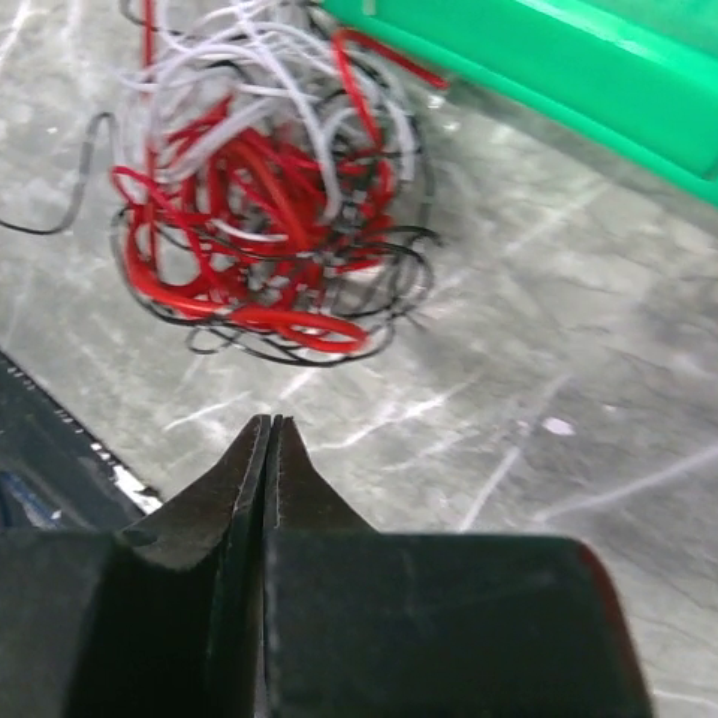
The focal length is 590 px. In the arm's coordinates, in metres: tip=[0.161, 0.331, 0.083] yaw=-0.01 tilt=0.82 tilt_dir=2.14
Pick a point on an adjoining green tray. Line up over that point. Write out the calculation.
Adjoining green tray: at (657, 78)
Where the gripper would land: (378, 373)
Error right in the picture ≈ 0.075 m
Error up in the picture ≈ 0.079 m
Picture right, in the arm's axes = (cos(yaw), sin(yaw)) = (cos(-0.01), sin(-0.01)) = (1.000, -0.010)
Picture up, in the arm's axes = (-sin(yaw), cos(yaw)) = (0.010, 1.000)
Move = error right · picture right + error up · picture up = 0.075 · (1.000, -0.010) + 0.079 · (0.010, 1.000) = (0.076, 0.078) m
Goal = tip + move = (0.161, 0.331) + (0.076, 0.078) = (0.237, 0.409) m
Length of the move = √(0.076² + 0.078²) = 0.109 m
Lined up already (within 0.02 m)? 0.109 ≥ 0.02, so no
